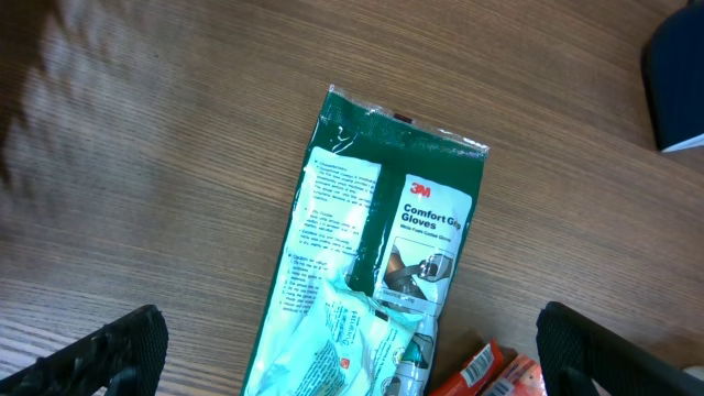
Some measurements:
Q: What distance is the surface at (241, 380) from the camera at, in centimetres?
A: 24.2 centimetres
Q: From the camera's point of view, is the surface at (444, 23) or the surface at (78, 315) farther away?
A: The surface at (444, 23)
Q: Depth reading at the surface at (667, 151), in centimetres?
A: 31.9 centimetres
